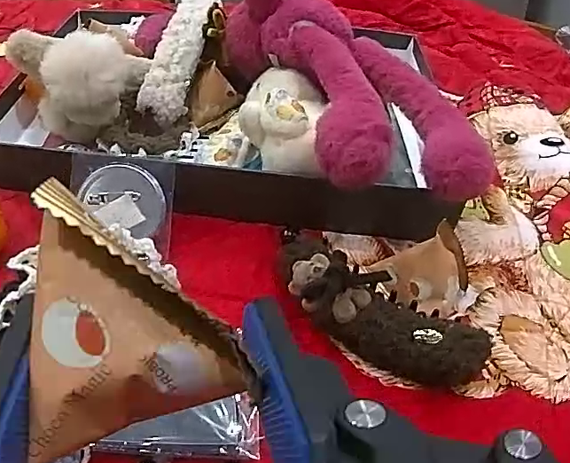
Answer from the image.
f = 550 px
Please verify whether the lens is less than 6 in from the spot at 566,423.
No
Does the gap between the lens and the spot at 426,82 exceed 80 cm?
No
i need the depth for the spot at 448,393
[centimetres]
Roughly 25.8 cm
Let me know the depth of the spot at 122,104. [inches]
Roughly 13.4 in
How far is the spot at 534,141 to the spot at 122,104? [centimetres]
Roughly 30.7 cm
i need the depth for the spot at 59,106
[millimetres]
Roughly 321 mm
